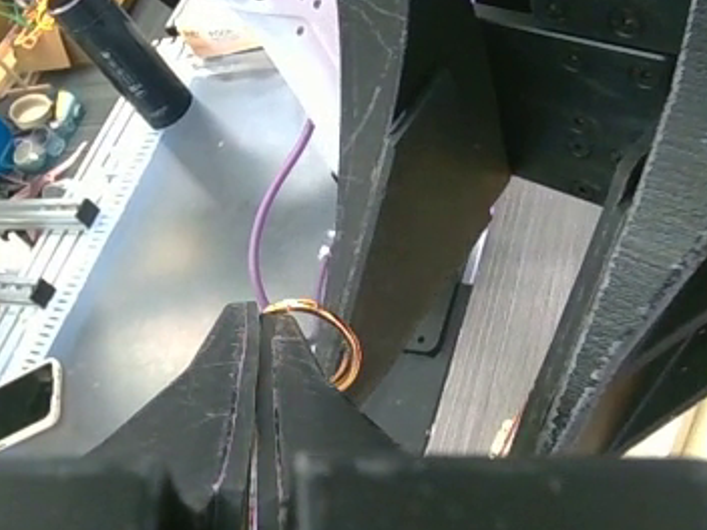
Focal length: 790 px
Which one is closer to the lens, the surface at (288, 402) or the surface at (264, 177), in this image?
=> surface at (288, 402)
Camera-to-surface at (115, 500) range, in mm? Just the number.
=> 34
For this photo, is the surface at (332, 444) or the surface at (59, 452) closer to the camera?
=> surface at (332, 444)
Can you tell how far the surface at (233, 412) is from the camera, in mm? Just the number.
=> 92
